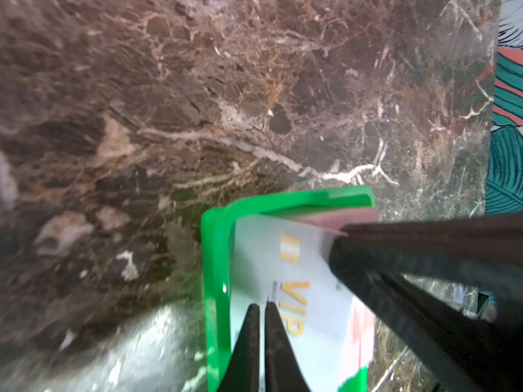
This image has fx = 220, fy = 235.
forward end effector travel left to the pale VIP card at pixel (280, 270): 1.1 cm.
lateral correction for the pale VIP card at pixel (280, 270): Right.
